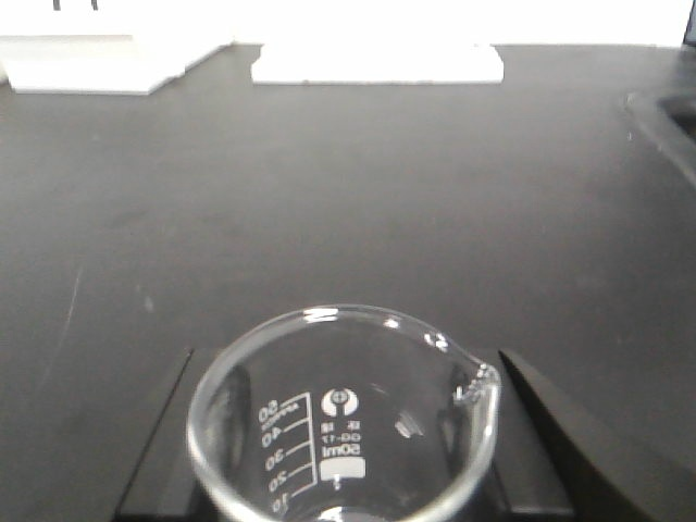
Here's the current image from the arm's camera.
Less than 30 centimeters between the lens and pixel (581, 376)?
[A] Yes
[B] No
[A] Yes
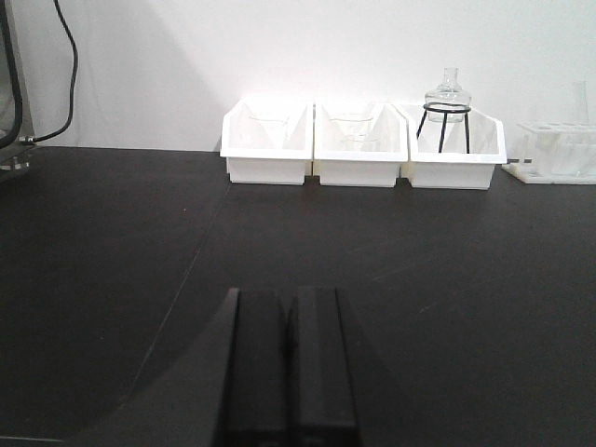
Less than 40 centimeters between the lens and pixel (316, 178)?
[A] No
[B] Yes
[A] No
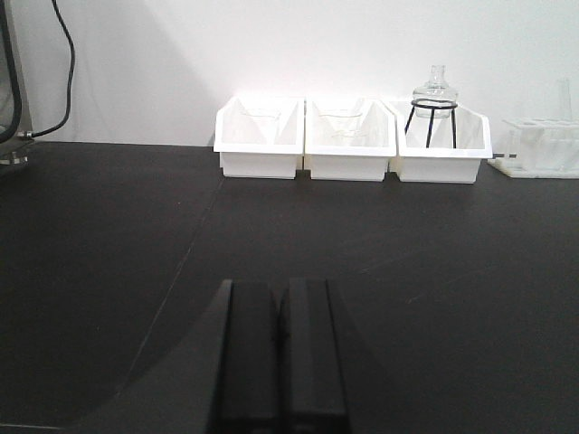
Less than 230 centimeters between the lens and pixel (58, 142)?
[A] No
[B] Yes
[B] Yes
